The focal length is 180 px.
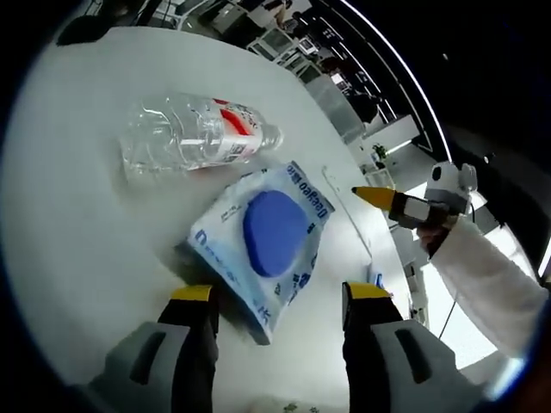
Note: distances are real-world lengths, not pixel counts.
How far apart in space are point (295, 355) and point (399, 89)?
5831 mm

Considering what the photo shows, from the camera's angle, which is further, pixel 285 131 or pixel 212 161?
pixel 285 131

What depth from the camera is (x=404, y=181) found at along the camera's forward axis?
3.92m

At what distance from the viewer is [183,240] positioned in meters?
0.12

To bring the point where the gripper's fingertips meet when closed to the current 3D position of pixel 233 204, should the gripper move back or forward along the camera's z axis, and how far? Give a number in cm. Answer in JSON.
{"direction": "forward", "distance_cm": 3.0}

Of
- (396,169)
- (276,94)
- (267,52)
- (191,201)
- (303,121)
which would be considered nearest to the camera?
(191,201)

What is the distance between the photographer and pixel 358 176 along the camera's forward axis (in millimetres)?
761

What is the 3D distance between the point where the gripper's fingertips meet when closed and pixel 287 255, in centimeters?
5.9

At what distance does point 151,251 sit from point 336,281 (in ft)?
0.82

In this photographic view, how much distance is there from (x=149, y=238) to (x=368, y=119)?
2.77 meters

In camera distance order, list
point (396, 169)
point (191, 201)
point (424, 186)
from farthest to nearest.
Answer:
1. point (396, 169)
2. point (424, 186)
3. point (191, 201)

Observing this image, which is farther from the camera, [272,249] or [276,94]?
[276,94]

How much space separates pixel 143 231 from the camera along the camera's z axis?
0.317ft

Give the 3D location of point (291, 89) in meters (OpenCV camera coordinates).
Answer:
(0.037, -0.402, 0.545)

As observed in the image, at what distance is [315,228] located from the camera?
24.1cm

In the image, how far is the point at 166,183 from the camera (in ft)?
0.41

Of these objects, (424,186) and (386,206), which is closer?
(386,206)

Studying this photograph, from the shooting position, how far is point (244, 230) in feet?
0.51

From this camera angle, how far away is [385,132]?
4.32 metres

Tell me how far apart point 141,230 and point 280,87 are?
1.718ft

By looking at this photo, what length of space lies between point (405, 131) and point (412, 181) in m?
1.61

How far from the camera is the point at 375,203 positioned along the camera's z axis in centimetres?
19.6

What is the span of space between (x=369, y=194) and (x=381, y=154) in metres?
3.57

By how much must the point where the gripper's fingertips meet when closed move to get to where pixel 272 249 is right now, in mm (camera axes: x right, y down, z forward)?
(-5, -9, 43)

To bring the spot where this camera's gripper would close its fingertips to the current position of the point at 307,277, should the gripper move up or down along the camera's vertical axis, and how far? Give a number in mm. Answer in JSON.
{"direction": "down", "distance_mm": 32}

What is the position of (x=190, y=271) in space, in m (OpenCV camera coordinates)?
(-0.065, 0.048, 0.113)

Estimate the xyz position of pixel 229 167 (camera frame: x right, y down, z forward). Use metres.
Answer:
(-0.055, -0.040, 0.185)
